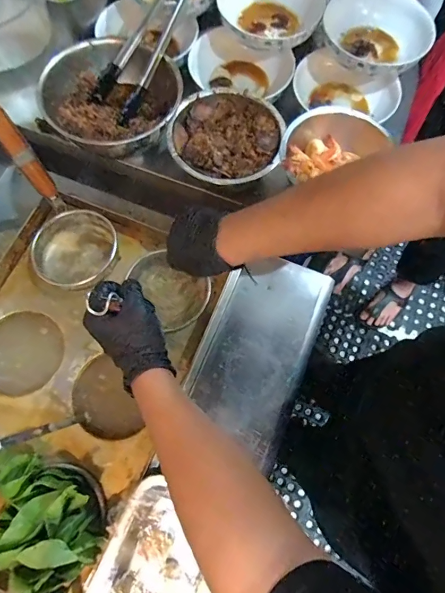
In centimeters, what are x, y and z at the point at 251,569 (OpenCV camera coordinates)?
(2.1, 20.1, 28.6)

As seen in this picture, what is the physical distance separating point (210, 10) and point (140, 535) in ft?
2.54

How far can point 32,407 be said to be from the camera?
54.9 cm

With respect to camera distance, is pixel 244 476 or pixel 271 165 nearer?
pixel 244 476

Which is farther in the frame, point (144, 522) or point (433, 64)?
point (433, 64)

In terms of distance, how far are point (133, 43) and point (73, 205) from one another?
27.1 centimetres

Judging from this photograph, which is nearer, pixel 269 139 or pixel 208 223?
pixel 208 223

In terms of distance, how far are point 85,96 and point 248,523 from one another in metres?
0.64

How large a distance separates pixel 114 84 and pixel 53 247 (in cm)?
28.8

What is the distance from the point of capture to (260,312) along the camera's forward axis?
2.056 ft

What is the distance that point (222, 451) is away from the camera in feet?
1.17

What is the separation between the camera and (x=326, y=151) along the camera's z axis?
1.989ft

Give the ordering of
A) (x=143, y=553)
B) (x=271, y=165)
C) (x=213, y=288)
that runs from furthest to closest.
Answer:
1. (x=213, y=288)
2. (x=271, y=165)
3. (x=143, y=553)

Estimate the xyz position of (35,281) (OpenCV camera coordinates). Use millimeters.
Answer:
(-295, -23, 614)

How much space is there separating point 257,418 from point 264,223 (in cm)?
32.3

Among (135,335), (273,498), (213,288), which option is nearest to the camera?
(273,498)

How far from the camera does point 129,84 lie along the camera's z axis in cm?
64.3

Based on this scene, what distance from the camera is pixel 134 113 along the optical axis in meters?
0.62

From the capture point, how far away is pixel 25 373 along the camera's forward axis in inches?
22.97

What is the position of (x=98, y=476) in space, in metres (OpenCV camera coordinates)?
(-0.169, 0.245, 0.531)

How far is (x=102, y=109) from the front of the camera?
2.045 ft

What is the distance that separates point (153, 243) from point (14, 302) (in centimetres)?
23.5

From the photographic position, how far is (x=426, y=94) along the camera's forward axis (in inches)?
26.74
